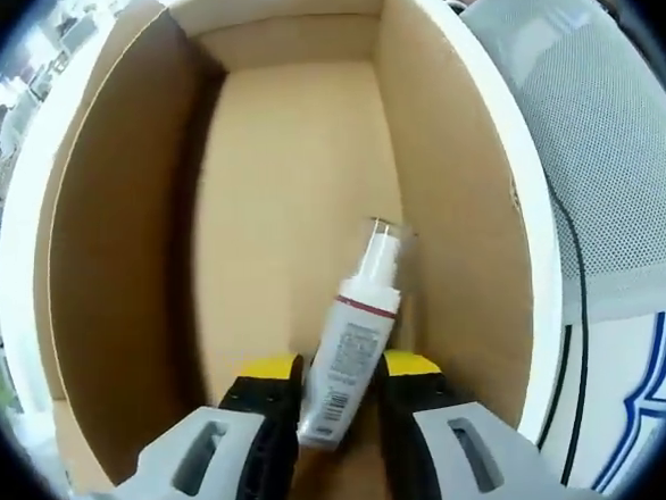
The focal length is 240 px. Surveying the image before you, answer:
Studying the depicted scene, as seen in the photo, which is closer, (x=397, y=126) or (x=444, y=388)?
(x=444, y=388)

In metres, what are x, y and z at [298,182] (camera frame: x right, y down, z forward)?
(-0.020, -0.040, 0.137)

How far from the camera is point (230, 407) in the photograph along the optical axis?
0.200ft

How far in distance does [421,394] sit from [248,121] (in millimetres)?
181

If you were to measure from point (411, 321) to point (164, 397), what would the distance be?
15.2cm

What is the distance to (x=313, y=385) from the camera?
93 mm

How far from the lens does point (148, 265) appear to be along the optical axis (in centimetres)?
10.5

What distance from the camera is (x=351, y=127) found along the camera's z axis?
0.143m

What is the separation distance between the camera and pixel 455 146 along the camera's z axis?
7.3cm

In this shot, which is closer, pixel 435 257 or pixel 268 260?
pixel 435 257

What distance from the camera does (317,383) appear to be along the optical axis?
93 millimetres

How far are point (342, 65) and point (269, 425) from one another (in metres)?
0.229

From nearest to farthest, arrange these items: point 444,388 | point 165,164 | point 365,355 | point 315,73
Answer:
point 444,388 < point 365,355 < point 165,164 < point 315,73

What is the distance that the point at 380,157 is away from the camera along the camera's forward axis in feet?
0.463

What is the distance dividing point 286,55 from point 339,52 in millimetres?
42

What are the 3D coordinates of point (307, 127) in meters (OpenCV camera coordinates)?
(-0.017, -0.080, 0.142)

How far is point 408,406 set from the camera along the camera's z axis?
63mm

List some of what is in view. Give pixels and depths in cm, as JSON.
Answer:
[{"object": "open brown shoe box", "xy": [130, 247], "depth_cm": 9.1}, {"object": "white pump bottle", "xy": [351, 347], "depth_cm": 9.7}]
